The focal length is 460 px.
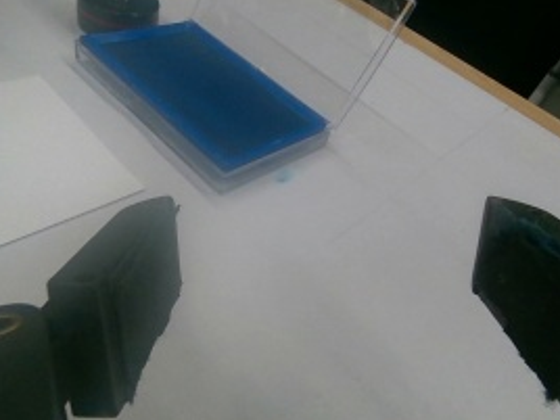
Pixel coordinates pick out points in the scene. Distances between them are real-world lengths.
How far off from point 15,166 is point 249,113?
0.394 ft

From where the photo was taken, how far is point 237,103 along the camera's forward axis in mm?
263

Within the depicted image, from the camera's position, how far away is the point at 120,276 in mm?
71

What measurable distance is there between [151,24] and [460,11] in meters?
1.68

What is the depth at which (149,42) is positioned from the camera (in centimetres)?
28.6

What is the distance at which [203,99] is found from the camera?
0.26m

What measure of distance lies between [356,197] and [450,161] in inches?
3.81

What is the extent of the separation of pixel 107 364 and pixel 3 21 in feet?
0.98

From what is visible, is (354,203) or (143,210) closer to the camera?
(143,210)

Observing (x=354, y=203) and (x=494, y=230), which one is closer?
(x=494, y=230)

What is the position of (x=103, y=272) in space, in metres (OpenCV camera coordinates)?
(-0.027, 0.009, 0.069)

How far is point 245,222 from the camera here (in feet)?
0.72

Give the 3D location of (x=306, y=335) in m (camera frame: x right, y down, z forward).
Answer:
(0.011, 0.051, 0.183)

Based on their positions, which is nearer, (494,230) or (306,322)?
(494,230)

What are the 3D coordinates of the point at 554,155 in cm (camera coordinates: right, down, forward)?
(22.3, -4.4, 36.1)

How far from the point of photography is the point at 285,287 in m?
0.20

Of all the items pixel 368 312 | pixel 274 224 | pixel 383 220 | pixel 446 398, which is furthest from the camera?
pixel 383 220

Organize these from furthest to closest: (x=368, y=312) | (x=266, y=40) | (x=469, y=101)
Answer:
(x=469, y=101), (x=266, y=40), (x=368, y=312)

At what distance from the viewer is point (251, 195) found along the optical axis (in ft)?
0.77

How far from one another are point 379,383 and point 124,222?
131 mm

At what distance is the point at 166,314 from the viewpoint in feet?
0.30

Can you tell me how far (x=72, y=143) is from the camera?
227 millimetres

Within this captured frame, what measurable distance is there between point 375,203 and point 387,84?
0.15 metres
